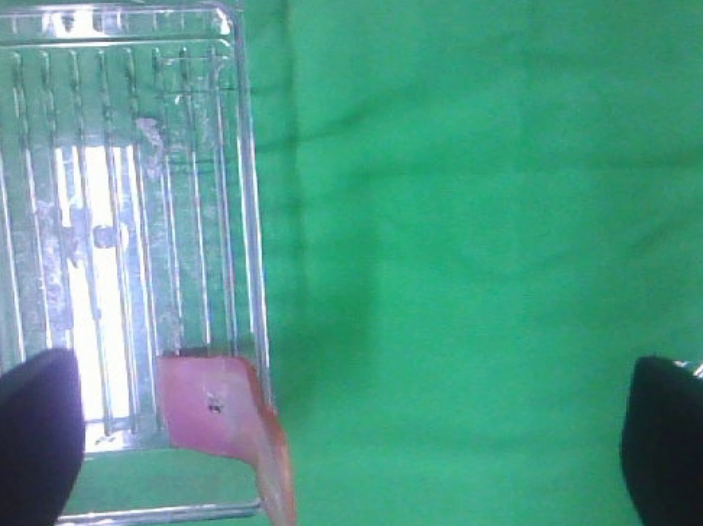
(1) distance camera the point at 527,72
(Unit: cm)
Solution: 30.2cm
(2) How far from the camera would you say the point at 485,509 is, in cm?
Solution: 33.5cm
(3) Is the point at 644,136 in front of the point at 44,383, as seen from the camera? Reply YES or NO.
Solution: NO
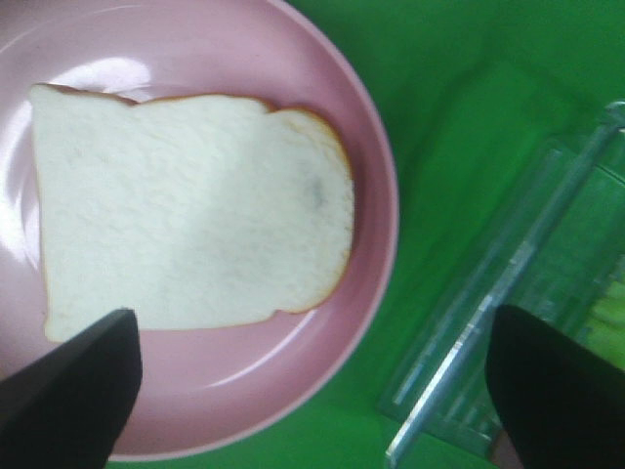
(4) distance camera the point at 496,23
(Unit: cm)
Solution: 23.5cm
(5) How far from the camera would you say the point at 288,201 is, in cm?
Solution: 20.7cm
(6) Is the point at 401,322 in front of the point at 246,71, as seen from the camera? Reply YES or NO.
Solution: NO
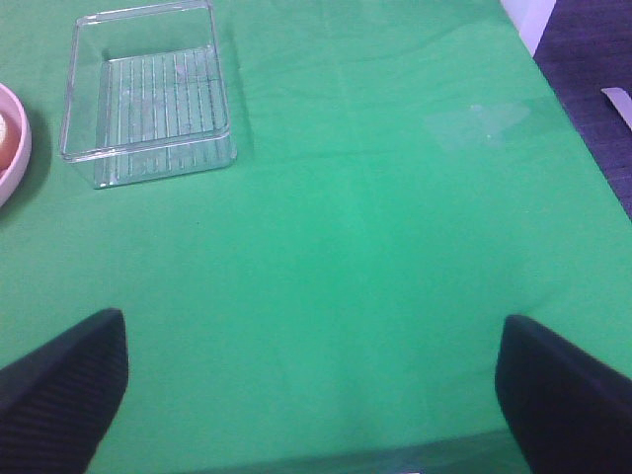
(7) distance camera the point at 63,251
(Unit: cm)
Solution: 38.5cm
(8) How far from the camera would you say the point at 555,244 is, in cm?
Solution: 37.6cm
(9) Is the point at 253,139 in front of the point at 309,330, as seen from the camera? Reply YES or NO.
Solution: NO
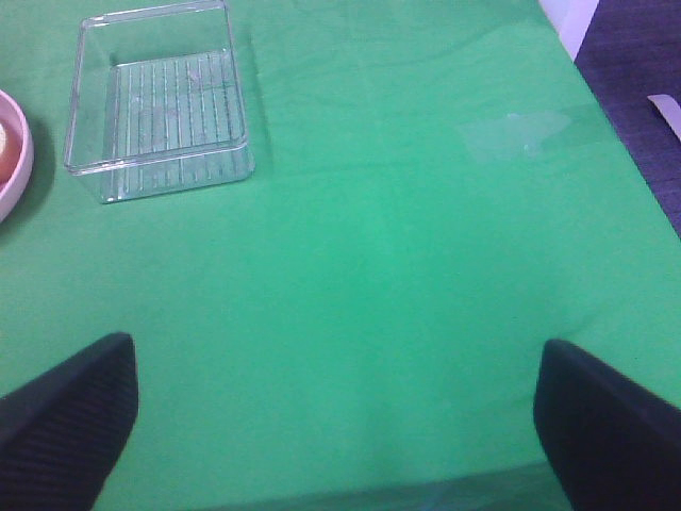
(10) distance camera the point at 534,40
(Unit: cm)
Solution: 52.2cm
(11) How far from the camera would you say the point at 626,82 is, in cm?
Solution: 139.7cm
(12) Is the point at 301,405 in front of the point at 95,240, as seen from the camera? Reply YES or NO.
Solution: YES
